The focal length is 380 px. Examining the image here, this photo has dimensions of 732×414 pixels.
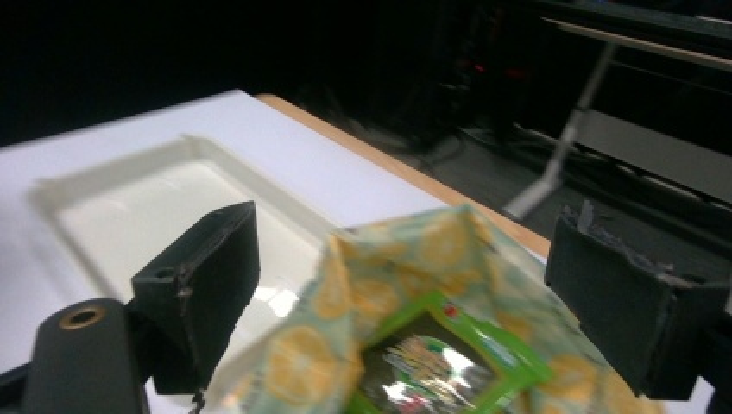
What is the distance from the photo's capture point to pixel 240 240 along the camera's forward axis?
8.3cm

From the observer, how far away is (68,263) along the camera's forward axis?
1.198 ft

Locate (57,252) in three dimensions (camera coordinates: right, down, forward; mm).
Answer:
(-309, 46, 374)

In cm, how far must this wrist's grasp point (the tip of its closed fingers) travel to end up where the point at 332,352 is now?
14.4

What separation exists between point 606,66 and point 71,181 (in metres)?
1.691

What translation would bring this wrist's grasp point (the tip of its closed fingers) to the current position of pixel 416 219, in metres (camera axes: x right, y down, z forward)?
(0.028, 0.003, 0.160)

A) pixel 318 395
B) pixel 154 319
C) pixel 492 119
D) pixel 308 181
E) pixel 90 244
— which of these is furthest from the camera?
pixel 492 119

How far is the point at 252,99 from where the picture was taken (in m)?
0.701

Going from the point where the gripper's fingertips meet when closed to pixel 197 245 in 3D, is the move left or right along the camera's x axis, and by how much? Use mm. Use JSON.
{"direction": "left", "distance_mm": 42}

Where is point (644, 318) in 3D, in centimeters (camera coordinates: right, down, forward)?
(4.9, 2.0, 6.6)

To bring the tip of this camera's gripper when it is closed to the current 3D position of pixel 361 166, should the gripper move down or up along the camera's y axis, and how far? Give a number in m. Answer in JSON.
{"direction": "up", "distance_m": 0.066}

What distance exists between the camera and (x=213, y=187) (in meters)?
0.478

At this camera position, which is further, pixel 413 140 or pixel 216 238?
pixel 413 140

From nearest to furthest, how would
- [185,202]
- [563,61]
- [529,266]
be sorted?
[529,266], [185,202], [563,61]

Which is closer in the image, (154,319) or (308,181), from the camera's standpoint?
(154,319)

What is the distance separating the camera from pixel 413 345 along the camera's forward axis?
0.301 m

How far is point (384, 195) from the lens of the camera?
1.657 ft

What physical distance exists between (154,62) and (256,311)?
1067 millimetres

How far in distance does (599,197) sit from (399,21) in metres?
1.238

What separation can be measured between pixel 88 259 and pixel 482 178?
1.612 m

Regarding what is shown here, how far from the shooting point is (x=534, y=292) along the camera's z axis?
0.872 feet

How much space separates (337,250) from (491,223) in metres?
0.116

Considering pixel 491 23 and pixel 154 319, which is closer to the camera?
pixel 154 319

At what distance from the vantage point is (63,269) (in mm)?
359

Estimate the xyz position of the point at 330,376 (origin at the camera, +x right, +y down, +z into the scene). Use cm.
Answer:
(-2.1, 10.1, 22.2)

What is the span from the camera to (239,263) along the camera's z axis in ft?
0.270

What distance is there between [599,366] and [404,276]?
0.159 m
